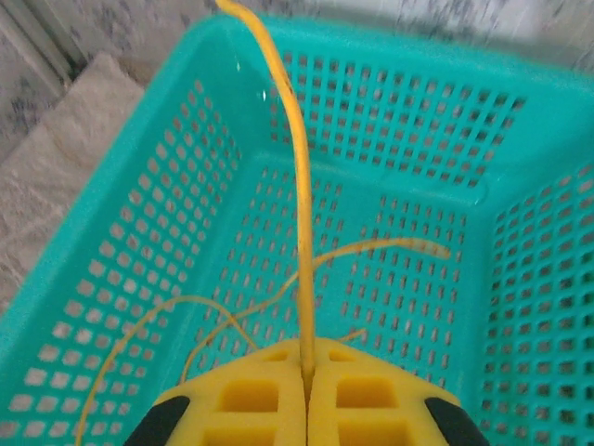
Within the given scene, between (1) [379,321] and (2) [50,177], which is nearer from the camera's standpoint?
(1) [379,321]

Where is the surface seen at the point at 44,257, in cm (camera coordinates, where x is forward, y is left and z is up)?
(16.4, 11.7, -1.6)

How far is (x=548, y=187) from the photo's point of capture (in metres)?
0.22

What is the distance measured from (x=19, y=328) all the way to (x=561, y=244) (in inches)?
10.53

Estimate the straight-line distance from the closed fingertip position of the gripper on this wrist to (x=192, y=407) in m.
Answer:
0.04

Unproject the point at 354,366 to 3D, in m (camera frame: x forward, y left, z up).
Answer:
(0.075, -0.011, -0.029)

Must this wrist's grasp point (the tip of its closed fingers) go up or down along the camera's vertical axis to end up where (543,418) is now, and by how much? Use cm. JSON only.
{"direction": "down", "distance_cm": 5.9}

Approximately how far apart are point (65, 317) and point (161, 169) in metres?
0.09

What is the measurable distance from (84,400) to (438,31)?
301 mm

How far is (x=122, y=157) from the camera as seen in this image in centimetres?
18.6

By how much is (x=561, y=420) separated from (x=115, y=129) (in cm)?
37.5

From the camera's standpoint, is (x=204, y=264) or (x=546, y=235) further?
(x=204, y=264)

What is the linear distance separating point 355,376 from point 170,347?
0.20 m

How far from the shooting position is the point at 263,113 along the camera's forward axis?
0.913ft

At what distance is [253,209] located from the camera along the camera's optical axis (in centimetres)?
28.5

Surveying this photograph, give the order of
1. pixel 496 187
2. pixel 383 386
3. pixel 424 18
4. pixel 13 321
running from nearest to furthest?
pixel 383 386
pixel 13 321
pixel 424 18
pixel 496 187

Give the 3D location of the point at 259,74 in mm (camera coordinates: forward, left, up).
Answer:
(253, 29, 104)

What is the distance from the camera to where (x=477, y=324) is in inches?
9.50

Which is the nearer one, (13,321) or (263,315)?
(13,321)

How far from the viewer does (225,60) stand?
0.24 m

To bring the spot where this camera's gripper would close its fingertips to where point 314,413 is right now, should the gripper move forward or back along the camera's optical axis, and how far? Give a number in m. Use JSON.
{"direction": "back", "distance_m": 0.033}

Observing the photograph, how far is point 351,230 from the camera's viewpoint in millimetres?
277

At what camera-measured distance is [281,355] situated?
0.08 m

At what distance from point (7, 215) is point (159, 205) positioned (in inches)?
6.95

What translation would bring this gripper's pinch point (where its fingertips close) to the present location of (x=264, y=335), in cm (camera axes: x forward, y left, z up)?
(15.4, 2.6, -4.1)

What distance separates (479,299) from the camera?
249mm

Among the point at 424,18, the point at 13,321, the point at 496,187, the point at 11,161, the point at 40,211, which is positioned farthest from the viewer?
the point at 11,161
